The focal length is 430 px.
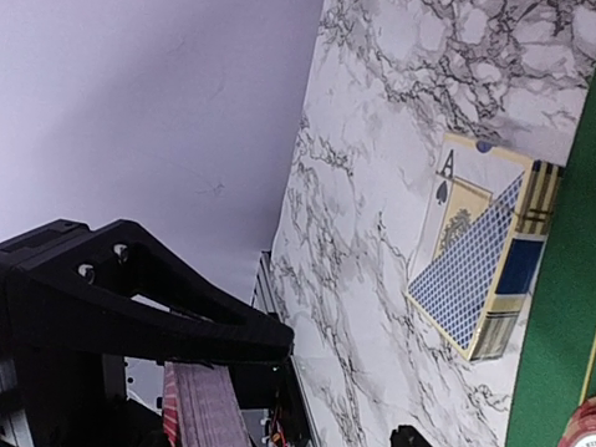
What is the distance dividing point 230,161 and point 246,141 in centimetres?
3.5

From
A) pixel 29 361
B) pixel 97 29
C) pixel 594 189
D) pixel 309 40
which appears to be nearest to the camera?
pixel 29 361

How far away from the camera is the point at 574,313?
138mm

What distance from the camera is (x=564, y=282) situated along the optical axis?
0.145m

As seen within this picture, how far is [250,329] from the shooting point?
0.399 feet

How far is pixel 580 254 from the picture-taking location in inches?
5.45

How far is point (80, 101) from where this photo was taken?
47.6 cm

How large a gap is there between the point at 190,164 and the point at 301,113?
0.540 feet

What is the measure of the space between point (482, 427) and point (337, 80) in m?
0.326

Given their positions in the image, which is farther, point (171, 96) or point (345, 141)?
point (171, 96)

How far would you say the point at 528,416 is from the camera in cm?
15.1

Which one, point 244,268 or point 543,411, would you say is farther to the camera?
point 244,268

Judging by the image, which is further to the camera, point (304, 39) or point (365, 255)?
point (304, 39)

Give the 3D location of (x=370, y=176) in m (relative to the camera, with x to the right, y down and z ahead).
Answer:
(0.055, -0.036, 0.323)

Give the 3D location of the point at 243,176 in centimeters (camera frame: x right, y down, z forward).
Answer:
(-7.4, -6.5, 58.0)

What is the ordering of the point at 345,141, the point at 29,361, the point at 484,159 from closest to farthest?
the point at 29,361 < the point at 484,159 < the point at 345,141

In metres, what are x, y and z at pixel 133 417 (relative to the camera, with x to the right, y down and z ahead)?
(-0.073, 0.086, 0.168)

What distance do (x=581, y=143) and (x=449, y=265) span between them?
8.2 centimetres

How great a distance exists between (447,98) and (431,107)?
0.017 m

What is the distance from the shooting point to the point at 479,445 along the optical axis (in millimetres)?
178

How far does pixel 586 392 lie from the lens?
12.5 centimetres

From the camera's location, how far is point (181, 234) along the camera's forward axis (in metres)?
0.607

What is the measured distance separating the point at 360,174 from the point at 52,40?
0.399 meters
